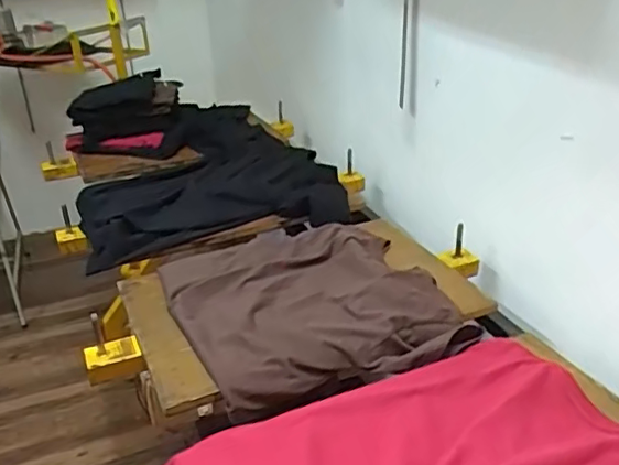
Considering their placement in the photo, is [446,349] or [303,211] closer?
[446,349]

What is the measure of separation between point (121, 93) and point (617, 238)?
1.50 meters

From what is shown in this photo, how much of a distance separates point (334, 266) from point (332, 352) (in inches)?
11.88

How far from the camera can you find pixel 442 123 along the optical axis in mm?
1518

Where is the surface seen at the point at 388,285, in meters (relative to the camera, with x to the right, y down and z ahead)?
(0.145, 0.098, 1.183)

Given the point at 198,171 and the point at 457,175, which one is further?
the point at 198,171

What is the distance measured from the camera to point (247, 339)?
1034 millimetres

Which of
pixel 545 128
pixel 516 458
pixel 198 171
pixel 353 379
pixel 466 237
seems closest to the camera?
pixel 516 458

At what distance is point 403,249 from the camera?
4.512ft

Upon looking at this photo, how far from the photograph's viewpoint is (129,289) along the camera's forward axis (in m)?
1.27

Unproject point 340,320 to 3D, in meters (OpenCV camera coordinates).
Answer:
(0.055, 0.153, 1.118)

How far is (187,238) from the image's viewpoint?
4.730 ft

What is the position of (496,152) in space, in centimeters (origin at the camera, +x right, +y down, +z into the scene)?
(38.2, -16.3, 131.3)

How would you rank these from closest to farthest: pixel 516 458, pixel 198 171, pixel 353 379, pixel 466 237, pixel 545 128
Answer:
pixel 516 458, pixel 353 379, pixel 545 128, pixel 466 237, pixel 198 171

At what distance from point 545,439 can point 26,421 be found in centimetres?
178.9

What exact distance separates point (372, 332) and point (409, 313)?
0.08 m

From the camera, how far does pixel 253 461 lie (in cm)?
82.0

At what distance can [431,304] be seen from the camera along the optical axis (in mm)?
1128

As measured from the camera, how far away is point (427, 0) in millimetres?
1510

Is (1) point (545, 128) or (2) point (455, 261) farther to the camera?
(2) point (455, 261)

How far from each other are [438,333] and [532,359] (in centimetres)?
16.0

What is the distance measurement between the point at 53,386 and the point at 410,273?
5.083ft

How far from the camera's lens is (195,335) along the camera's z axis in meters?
1.10
